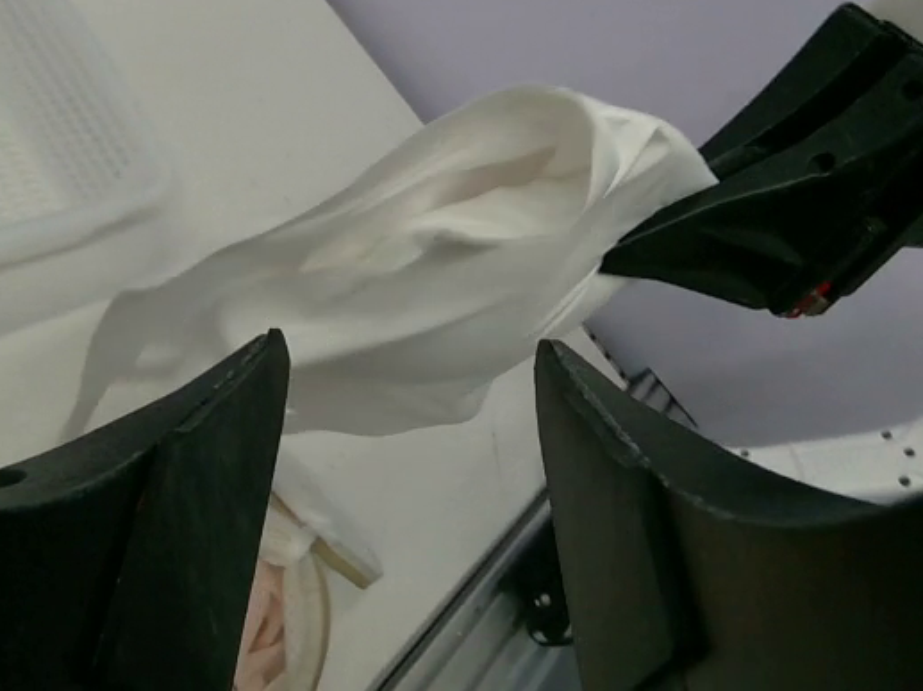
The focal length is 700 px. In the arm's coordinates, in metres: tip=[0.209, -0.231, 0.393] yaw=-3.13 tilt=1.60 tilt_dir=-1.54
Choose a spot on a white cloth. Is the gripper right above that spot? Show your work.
White cloth: pixel (424, 281)
Spot straight below the gripper: (43, 664)
Error right in the image ≈ 0.018 m
Error up in the image ≈ 0.045 m
Image right, in the arm's axes = (cos(yaw), sin(yaw)) = (cos(-3.13), sin(-3.13)) = (-1.000, -0.012)
Image up, in the arm's axes = (-sin(yaw), cos(yaw)) = (0.012, -1.000)
Move = error right · image right + error up · image up = 0.018 · (-1.000, -0.012) + 0.045 · (0.012, -1.000) = (-0.017, -0.045) m
New position = tip + move = (0.209, -0.231) + (-0.017, -0.045) = (0.192, -0.276) m
Length of the move = √((-0.017)² + (-0.045)²) = 0.048 m
Lined up (within 0.02 m)? 0.048 ≥ 0.02, so no
